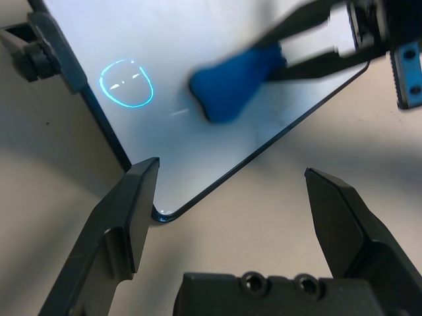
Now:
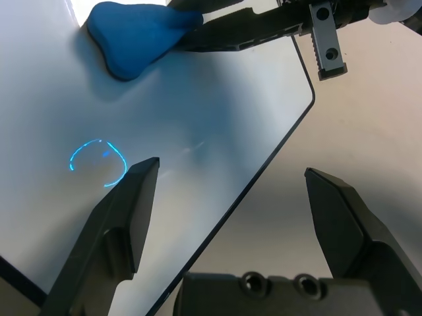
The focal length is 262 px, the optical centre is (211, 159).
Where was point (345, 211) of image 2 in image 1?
on the gripper
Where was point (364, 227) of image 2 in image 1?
on the gripper
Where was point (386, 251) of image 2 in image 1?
on the gripper
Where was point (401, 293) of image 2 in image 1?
on the gripper
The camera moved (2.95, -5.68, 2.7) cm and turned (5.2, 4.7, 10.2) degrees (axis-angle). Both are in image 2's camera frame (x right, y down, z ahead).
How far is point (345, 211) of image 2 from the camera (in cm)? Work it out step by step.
In image 1: it moves with the camera, so can't triangulate
Depth by eye: about 9.1 cm
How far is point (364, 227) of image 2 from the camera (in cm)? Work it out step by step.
In image 1: it moves with the camera, so can't triangulate
Depth by eye: about 8.2 cm
